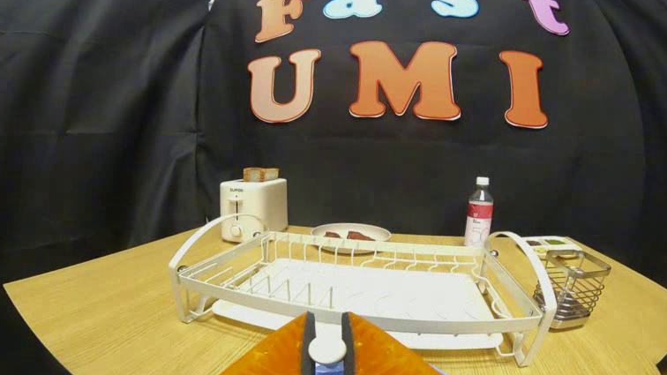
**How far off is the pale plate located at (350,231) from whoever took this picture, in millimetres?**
755 millimetres.

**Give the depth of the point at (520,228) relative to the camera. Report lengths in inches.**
30.1 inches.

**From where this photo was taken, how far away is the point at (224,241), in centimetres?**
67.7 centimetres.

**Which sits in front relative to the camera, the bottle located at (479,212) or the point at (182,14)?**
The bottle located at (479,212).

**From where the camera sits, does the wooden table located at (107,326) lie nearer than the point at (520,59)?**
Yes.

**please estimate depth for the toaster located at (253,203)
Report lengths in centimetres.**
62.7 centimetres.

